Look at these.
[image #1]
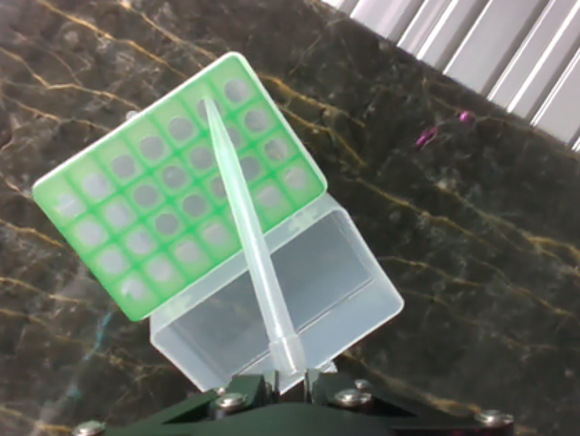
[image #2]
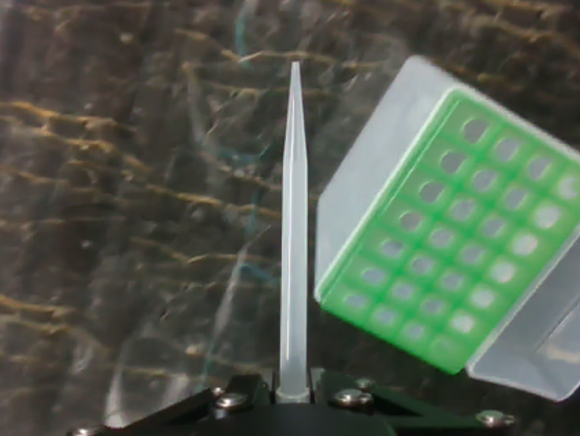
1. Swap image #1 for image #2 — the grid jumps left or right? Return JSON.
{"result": "right"}
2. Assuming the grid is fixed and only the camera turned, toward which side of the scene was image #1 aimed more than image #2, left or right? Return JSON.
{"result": "right"}
